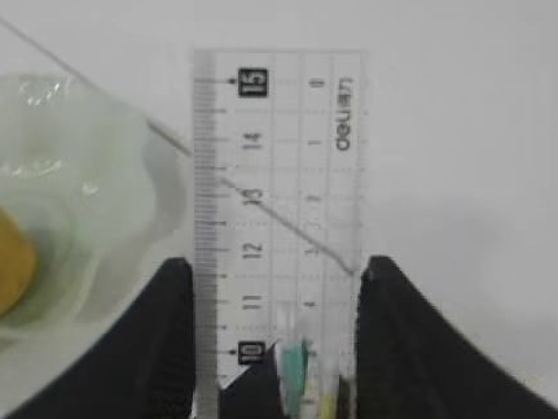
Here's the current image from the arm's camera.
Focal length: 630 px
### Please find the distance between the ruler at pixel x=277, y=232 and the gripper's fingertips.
1.1 cm

